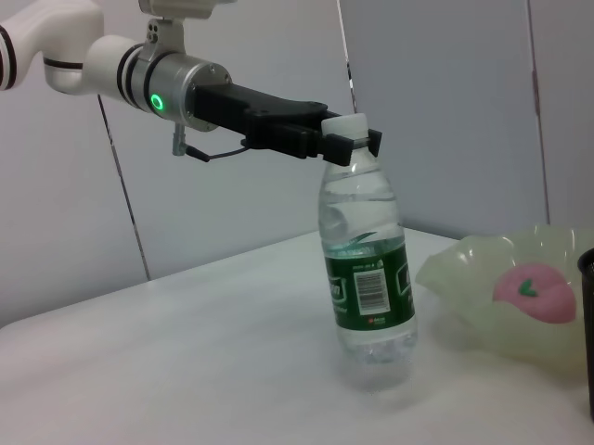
The plate is at a depth of 534 millimeters.
Of the peach and the bottle, the one in front from the camera's view is the bottle.
The width across the bottle works out to 57 millimeters.
Taking depth into account, the plate located at (x=464, y=286) and the peach located at (x=535, y=288) are 79 millimeters apart.
